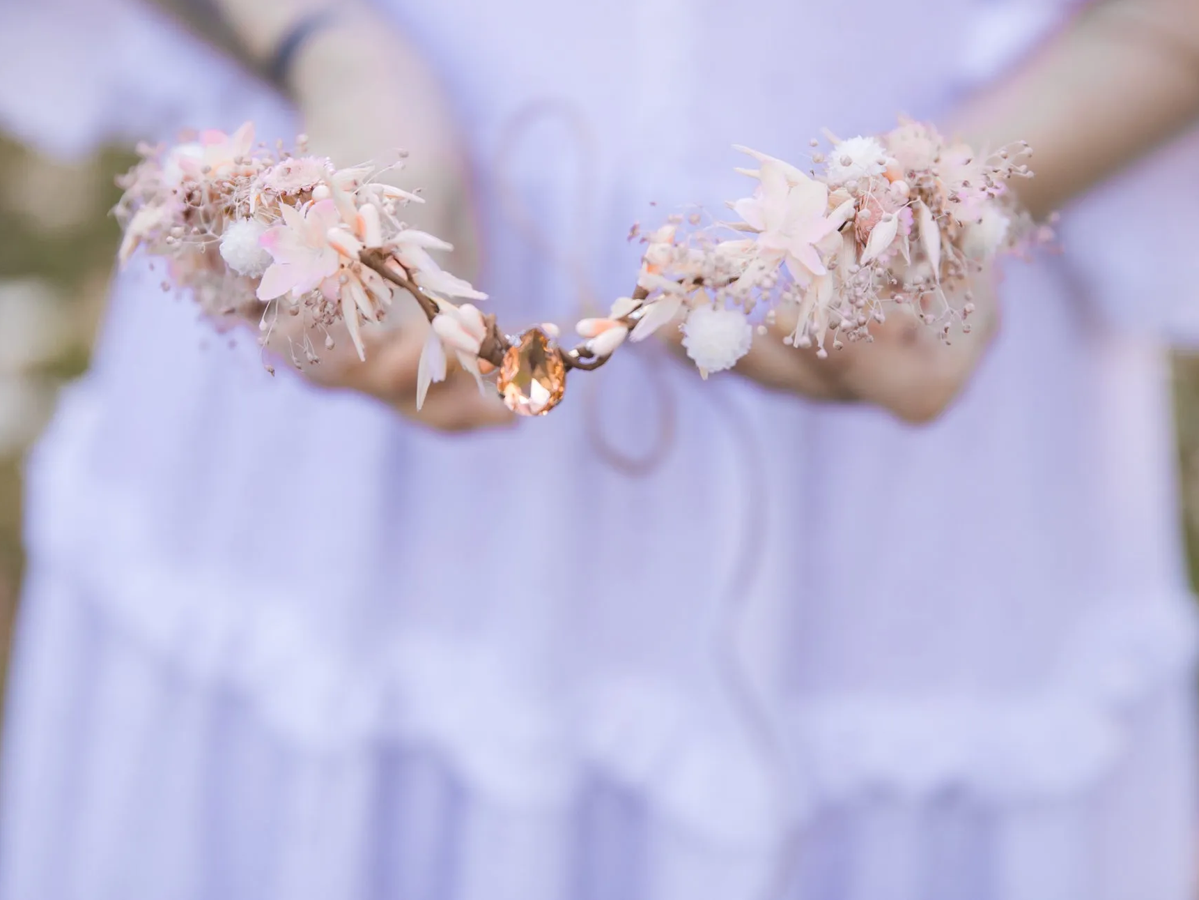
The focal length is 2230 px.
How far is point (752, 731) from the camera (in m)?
0.80
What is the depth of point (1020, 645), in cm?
86.4
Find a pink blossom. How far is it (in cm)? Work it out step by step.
Location: (791, 217)
Opposite edges: (758, 174), (828, 272)
Span in pixels = sqrt((828 - 758)^2 + (272 - 174)^2) = 120 px
Actual span ≈ 3.3 cm
Depth = focal length * actual span / span in pixels = 2230 * 3.3 / 120 = 61.3 cm
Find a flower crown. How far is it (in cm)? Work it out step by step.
Location: (686, 280)
Opposite edges: (122, 252), (1027, 238)
Span in pixels = sqrt((1027 - 122)^2 + (252 - 238)^2) = 905 px
Actual span ≈ 25.1 cm
Depth = focal length * actual span / span in pixels = 2230 * 25.1 / 905 = 61.8 cm
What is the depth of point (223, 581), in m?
0.85
